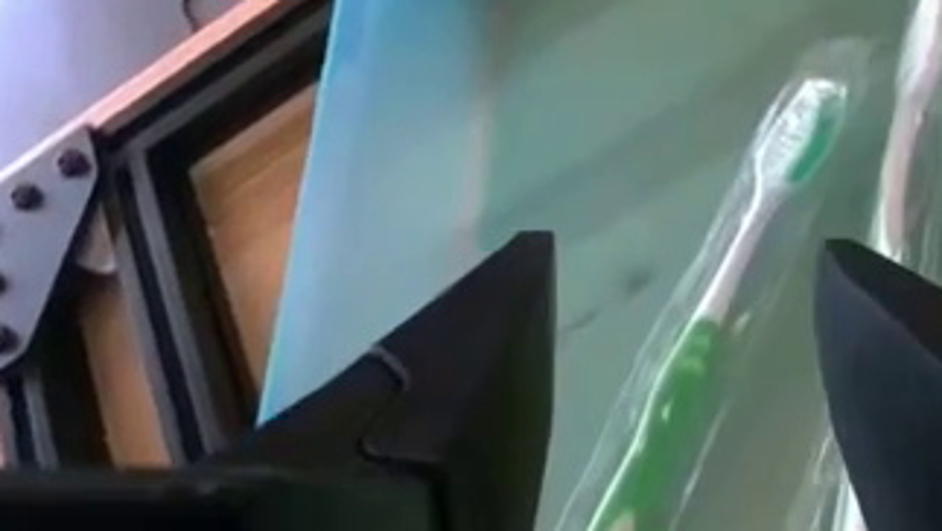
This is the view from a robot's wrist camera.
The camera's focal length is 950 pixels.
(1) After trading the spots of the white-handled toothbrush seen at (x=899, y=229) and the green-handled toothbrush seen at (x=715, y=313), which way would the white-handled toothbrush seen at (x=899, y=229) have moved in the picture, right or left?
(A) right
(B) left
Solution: (B)
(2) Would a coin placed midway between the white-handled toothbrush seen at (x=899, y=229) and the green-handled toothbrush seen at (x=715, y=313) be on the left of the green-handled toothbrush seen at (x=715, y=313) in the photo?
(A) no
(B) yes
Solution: (A)
